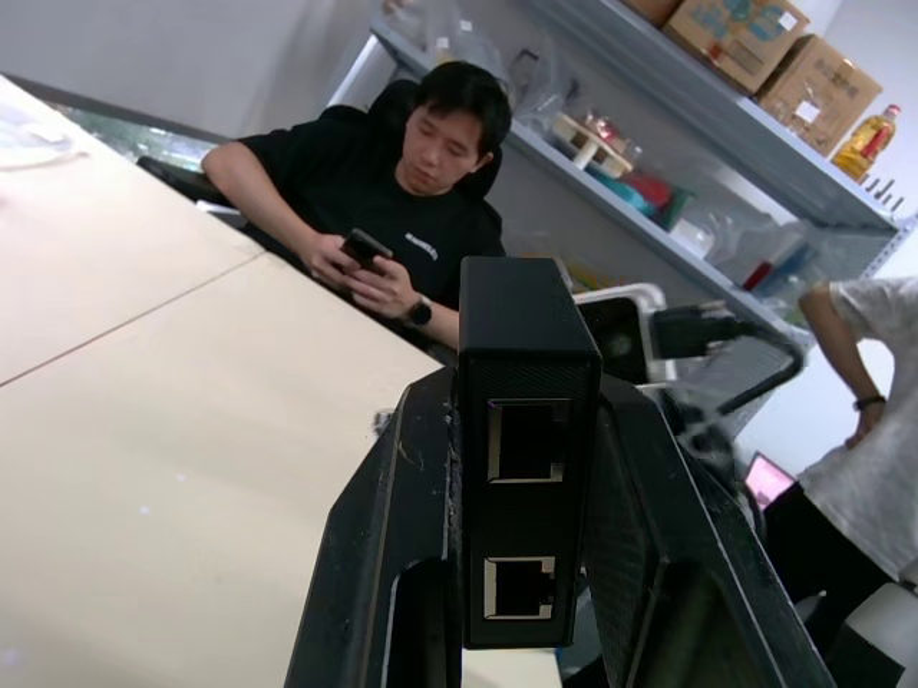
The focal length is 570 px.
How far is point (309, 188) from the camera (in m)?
1.051
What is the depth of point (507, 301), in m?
0.096
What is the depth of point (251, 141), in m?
1.012
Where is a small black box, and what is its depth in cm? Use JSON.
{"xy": [531, 364], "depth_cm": 8.0}
